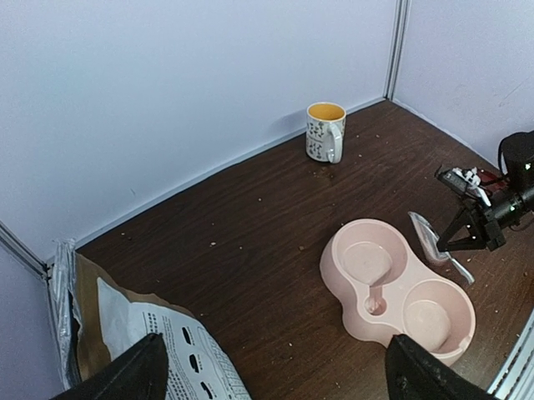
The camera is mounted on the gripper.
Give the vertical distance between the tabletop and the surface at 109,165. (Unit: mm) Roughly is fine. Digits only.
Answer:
126
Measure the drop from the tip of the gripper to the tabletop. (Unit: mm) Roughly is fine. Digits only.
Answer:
331
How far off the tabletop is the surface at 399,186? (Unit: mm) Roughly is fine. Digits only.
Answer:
0
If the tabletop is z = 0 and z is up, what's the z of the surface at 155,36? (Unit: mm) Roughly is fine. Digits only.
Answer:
337
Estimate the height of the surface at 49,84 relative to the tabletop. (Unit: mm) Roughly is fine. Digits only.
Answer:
335
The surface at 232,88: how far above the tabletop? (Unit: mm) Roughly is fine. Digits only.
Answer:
176
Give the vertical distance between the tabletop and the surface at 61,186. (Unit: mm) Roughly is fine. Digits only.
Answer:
138
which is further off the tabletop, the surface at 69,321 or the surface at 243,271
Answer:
surface at 69,321
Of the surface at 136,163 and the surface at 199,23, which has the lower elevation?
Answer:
surface at 136,163
